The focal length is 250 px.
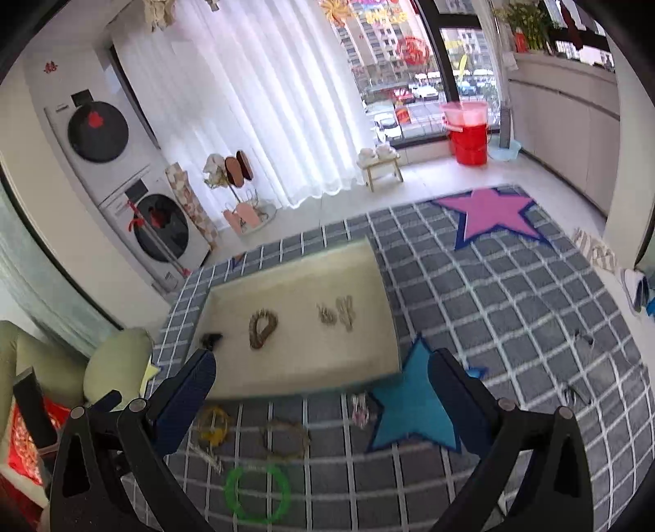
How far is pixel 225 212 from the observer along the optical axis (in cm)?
175.9

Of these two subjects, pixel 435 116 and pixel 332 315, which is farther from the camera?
pixel 435 116

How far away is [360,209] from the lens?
5.115 feet

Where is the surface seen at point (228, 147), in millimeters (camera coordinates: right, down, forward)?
(-707, -1003, 1643)

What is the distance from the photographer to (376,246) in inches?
15.14

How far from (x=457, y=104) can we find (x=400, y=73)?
47.8cm

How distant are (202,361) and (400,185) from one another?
5.748ft

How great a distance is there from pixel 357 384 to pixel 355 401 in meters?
0.021

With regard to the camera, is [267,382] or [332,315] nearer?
[267,382]

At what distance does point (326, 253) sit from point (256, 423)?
0.252 metres

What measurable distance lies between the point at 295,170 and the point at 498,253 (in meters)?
1.730

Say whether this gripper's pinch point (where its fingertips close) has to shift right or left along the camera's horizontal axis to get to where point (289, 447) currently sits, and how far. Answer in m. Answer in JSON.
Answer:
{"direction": "left", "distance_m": 0.034}

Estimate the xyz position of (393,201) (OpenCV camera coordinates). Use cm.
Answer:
(45.8, -49.1, 149.1)

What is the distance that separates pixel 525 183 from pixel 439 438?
5.736 feet

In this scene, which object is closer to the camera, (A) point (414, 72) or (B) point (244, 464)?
(B) point (244, 464)

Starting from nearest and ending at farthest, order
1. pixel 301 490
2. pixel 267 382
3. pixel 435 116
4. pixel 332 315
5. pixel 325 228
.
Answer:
pixel 301 490 < pixel 267 382 < pixel 332 315 < pixel 325 228 < pixel 435 116

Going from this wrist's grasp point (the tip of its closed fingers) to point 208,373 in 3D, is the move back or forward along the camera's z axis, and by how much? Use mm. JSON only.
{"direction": "back", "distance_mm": 36}

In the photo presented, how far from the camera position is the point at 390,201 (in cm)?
150.4

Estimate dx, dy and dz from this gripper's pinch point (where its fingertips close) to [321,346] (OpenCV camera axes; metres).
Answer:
(-0.001, 0.043, 0.162)

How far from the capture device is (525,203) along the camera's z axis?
321 mm

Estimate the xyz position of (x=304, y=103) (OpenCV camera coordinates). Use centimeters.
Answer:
(-11.1, -119.0, 139.9)

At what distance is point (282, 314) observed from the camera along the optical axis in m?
0.352

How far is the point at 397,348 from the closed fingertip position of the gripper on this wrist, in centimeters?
12.4

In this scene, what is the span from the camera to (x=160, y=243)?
114.7 cm

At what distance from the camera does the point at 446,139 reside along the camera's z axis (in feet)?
5.171

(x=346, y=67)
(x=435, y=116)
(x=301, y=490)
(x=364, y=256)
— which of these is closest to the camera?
(x=301, y=490)

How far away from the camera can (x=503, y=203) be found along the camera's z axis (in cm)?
34.0
